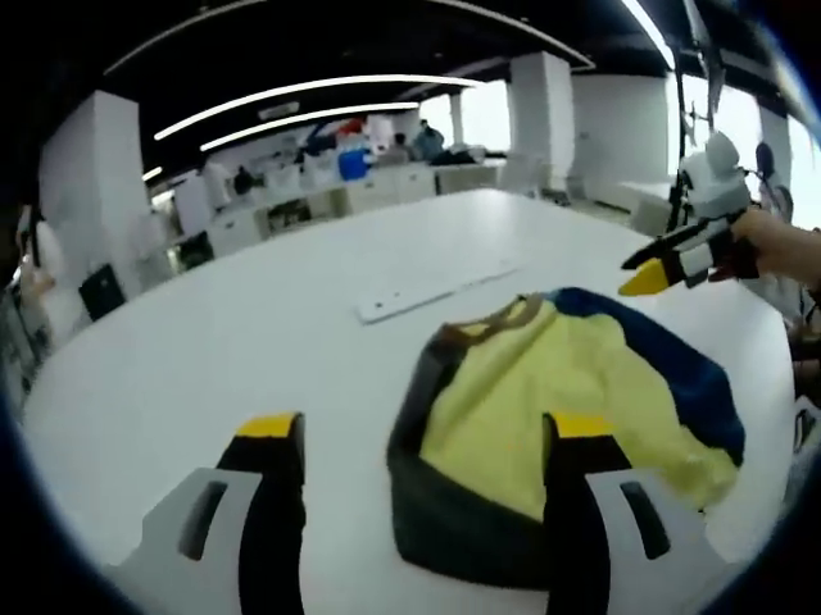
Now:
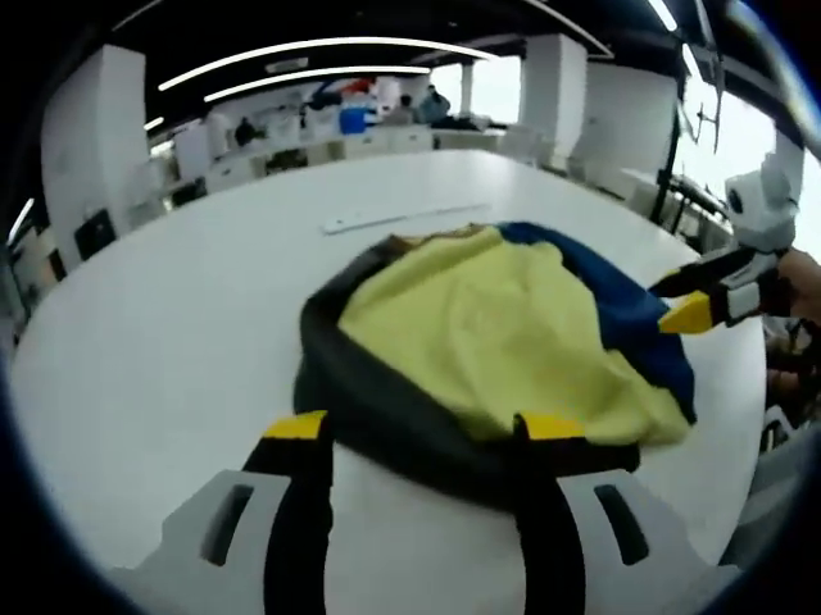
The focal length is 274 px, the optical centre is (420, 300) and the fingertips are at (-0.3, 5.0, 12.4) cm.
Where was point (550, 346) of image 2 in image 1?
[637, 450]
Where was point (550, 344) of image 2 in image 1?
[637, 448]
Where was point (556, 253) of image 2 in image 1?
[616, 328]
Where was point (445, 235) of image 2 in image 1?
[505, 321]
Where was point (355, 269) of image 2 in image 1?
[426, 383]
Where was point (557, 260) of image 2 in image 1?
[620, 338]
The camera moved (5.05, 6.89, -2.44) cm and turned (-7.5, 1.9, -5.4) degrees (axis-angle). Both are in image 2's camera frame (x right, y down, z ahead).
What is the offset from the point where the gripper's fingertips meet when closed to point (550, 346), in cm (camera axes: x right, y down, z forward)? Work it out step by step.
Match in image 1: (637, 450)
Lens distortion: too large to triangulate
Depth ≈ 15.2 cm
Right of the camera ≈ 8.0 cm
Down from the camera ≈ 2.8 cm
Offset = (right, down, depth) − fingertips = (8.0, 2.8, 15.2) − (-0.3, 5.0, 12.4) = (8.3, -2.2, 2.8) cm
Is that point where the fingertips would close? no
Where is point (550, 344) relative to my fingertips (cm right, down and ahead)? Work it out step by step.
Match in image 1: (637, 448)
Lens distortion: too large to triangulate
Depth ≈ 15.3 cm
Right of the camera ≈ 8.0 cm
Down from the camera ≈ 2.7 cm
Offset = (right, down, depth) − fingertips = (8.0, 2.7, 15.3) − (-0.3, 5.0, 12.4) = (8.3, -2.3, 2.9) cm
Is that point where the fingertips would close? no
